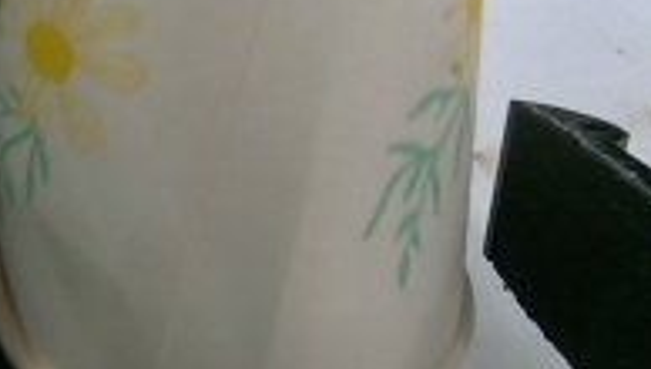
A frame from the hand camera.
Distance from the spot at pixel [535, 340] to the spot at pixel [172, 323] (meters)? 0.149 meters.
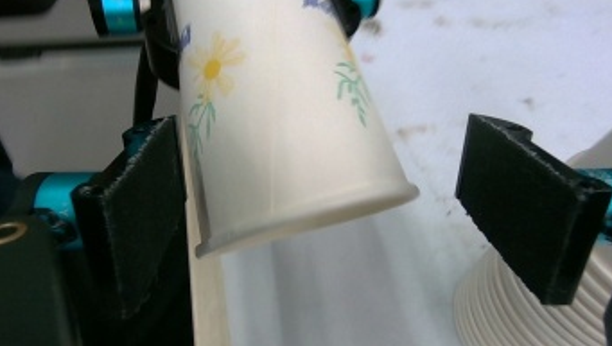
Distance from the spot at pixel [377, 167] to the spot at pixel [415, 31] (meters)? 0.327 meters.
